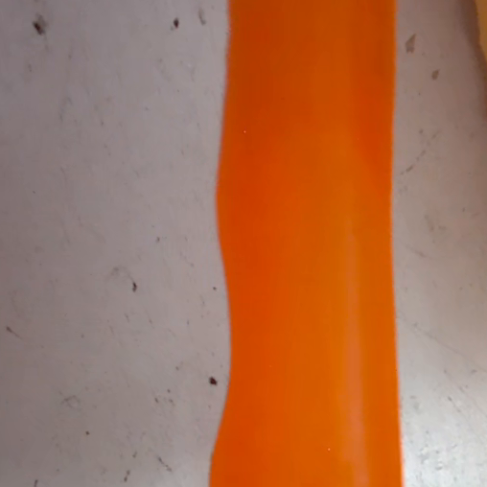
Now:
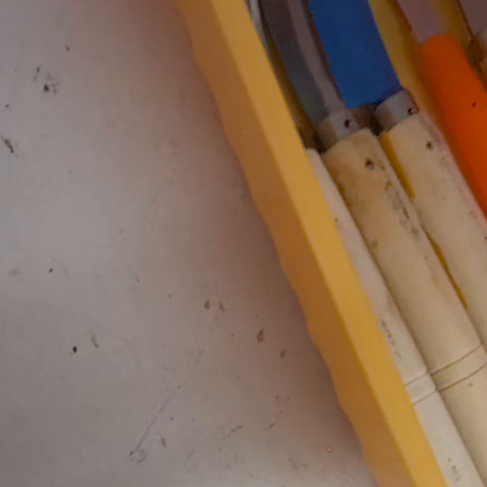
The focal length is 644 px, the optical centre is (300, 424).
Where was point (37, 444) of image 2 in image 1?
[124, 145]
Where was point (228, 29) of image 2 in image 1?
out of view
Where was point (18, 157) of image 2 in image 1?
out of view
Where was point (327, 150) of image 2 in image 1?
out of view
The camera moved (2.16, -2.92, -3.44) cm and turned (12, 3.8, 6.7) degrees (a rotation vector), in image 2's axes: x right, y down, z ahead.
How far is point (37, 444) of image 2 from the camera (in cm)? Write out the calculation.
Match in image 1: (124, 145)
Lens distortion: small, but non-square pixels can throw off triangulation
Depth: about 19.4 cm
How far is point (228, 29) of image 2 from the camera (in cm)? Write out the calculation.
Match in image 1: out of view, so can't triangulate
Depth: about 14.8 cm
